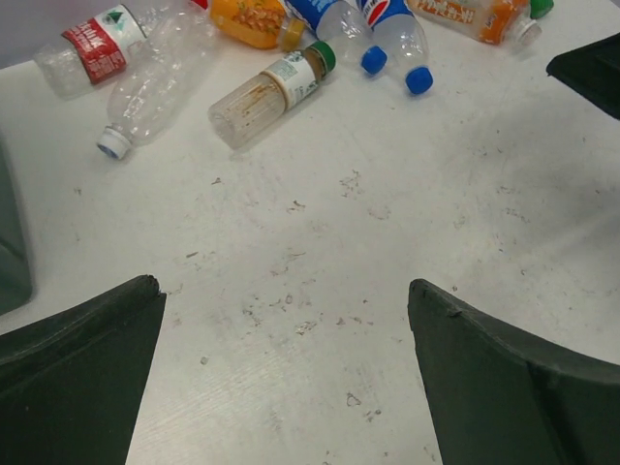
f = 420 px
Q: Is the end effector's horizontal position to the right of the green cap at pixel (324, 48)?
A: no
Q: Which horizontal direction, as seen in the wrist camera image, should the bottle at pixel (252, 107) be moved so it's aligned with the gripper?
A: right
